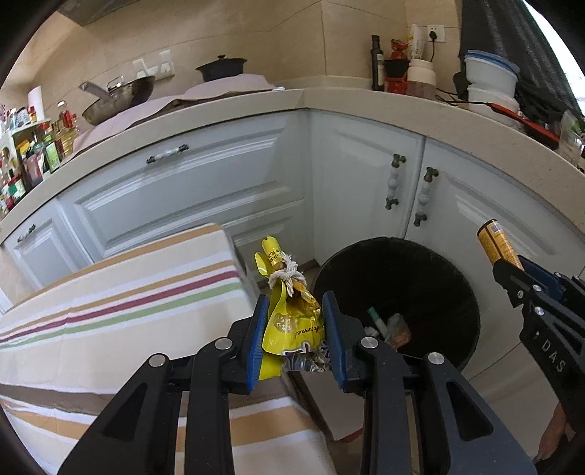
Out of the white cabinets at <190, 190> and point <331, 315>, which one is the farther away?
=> the white cabinets at <190, 190>
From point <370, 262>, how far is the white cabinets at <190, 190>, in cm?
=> 50.6 centimetres
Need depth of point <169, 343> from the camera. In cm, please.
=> 18.1 centimetres
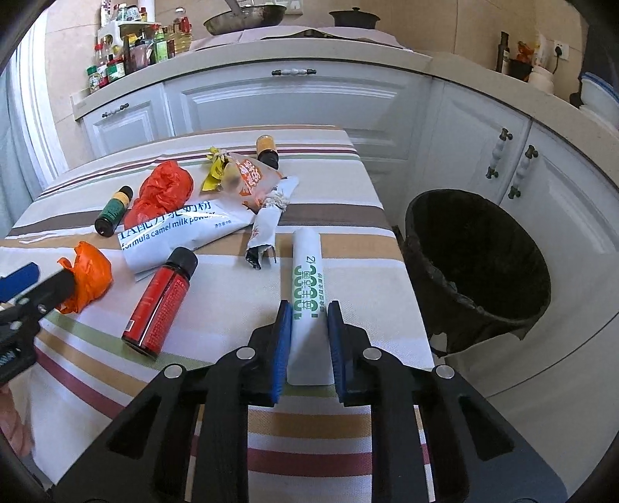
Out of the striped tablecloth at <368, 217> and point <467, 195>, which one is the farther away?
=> point <467, 195>
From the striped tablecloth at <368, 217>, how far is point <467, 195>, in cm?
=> 30.5 centimetres
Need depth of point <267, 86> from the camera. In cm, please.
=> 54.3 centimetres
